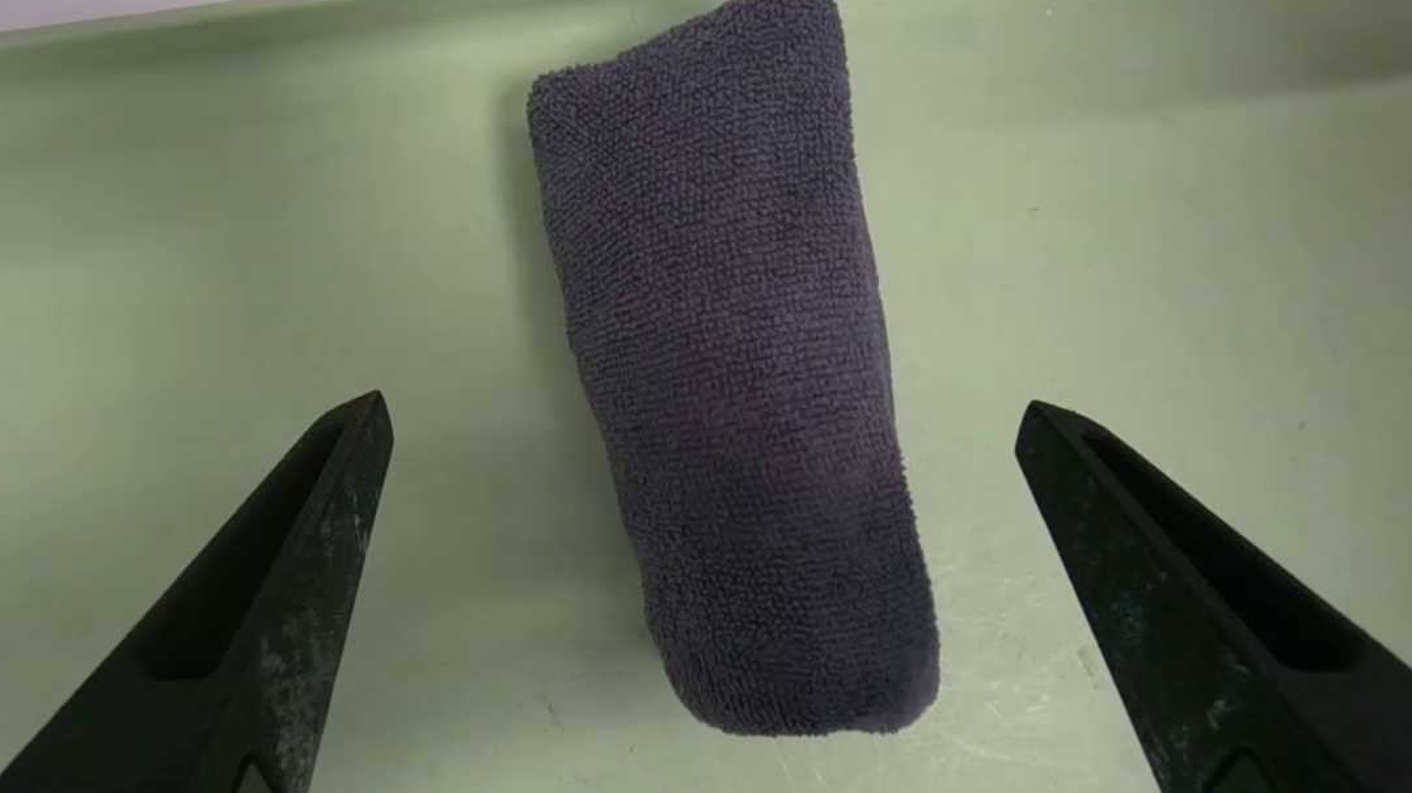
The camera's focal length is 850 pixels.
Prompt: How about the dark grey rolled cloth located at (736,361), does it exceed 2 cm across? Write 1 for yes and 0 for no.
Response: 1

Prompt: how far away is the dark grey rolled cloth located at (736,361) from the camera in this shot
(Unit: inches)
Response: The dark grey rolled cloth located at (736,361) sits about 5.0 in away.

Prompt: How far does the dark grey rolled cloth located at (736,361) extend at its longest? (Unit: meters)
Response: It's 0.115 m long.

